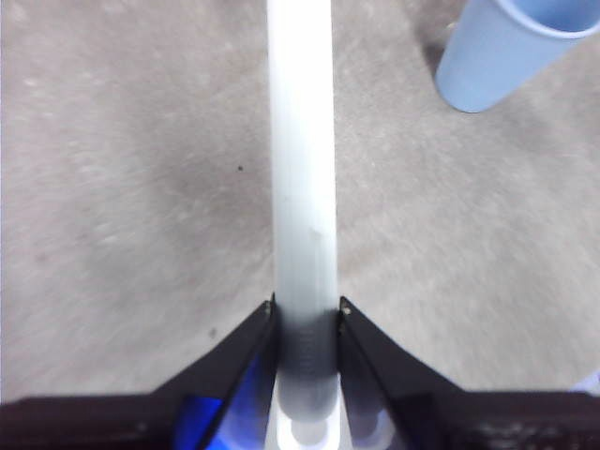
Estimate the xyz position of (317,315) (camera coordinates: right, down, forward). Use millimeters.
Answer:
(3, 24, 115)

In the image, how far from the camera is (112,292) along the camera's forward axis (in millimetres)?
281

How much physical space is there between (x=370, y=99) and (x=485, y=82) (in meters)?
0.086

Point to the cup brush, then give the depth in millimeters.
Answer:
(302, 169), 114 millimeters

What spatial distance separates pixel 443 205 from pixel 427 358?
115 millimetres

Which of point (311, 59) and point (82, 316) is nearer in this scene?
point (311, 59)

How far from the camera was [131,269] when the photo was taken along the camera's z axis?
0.287m

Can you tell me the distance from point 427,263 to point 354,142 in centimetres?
10.8

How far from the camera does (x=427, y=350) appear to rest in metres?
0.295

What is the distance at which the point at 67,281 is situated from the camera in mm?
280

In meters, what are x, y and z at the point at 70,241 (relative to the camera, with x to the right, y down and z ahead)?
(-0.159, 0.011, 0.288)

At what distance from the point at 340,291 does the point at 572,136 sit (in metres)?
0.242

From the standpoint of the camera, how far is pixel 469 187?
0.336 metres

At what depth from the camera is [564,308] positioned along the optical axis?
31.6cm

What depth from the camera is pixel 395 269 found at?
0.309 metres

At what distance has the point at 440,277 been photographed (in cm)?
31.1

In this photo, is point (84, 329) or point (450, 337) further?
point (450, 337)

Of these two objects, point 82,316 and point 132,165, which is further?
point 132,165
